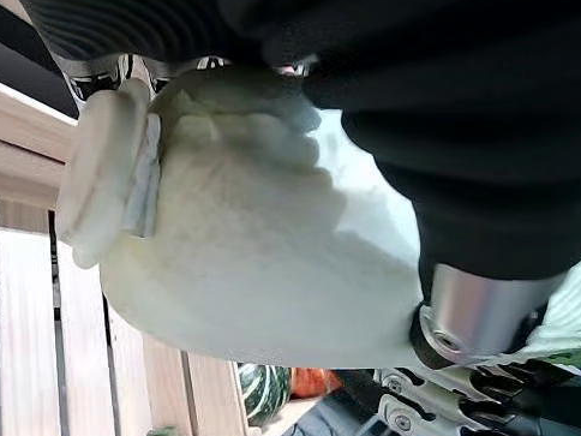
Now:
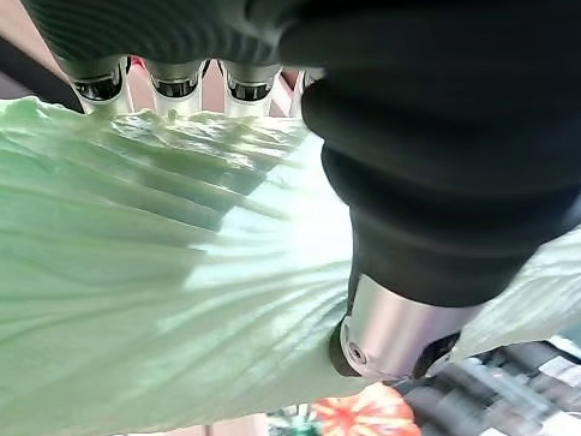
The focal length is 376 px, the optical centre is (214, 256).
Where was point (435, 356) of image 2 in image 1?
on the gripper
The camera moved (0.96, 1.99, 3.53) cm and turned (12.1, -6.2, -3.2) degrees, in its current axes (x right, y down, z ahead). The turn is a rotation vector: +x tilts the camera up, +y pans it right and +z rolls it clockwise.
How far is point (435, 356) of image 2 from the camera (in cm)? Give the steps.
Same point in image 1: it moves with the camera, so can't triangulate
Estimated depth ≈ 9.4 cm
